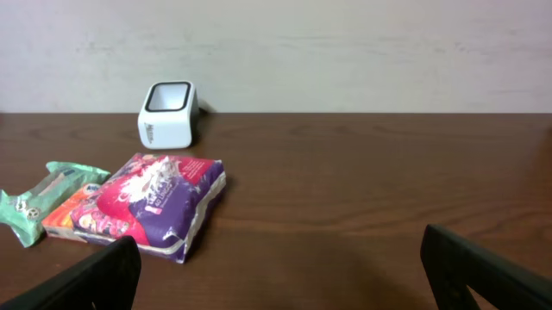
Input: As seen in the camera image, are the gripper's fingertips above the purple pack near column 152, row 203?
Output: Nope.
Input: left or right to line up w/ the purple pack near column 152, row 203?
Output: Left.
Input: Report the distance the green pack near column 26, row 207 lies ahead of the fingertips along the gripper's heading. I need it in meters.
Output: 0.18 m.
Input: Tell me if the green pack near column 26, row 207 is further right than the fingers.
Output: Nope.
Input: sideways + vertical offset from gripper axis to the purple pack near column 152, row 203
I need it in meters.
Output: 0.12 m left / 0.09 m down.
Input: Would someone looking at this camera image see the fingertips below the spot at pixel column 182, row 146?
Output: Yep.
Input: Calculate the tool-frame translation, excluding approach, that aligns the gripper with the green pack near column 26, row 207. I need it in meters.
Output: 0.28 m left / 0.11 m down.
